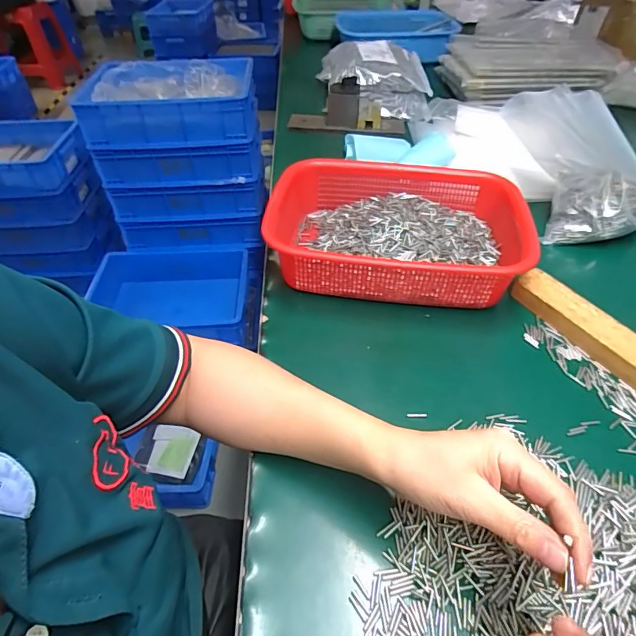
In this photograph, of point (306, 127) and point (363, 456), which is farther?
point (306, 127)

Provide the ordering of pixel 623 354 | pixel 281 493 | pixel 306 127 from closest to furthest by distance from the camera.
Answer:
pixel 281 493, pixel 623 354, pixel 306 127

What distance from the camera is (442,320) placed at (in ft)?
1.586

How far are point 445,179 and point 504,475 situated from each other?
0.421m

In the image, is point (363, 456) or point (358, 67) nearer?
point (363, 456)

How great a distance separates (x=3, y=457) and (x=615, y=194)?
2.159ft

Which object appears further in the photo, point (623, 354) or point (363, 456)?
point (623, 354)

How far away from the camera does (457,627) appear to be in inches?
11.34

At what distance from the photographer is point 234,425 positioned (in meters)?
0.353

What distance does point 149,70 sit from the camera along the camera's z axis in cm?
117.5

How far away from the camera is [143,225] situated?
124.0cm

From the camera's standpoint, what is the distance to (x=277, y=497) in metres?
0.350

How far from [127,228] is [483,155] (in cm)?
93.6

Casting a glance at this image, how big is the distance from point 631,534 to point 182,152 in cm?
111.3

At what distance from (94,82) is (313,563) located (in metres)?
1.206

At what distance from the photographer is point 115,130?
1048 mm

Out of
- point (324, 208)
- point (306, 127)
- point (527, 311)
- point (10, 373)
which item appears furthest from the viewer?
point (306, 127)

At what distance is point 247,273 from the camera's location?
1334mm

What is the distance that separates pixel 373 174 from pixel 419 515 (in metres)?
0.424

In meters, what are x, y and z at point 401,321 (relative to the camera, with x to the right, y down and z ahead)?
(0.090, 0.003, 0.483)

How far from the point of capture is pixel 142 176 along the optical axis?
1.136 meters

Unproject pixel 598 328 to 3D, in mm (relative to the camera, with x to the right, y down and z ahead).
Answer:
(277, 11, 443)

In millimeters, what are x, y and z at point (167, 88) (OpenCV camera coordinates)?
(-390, -596, 1162)
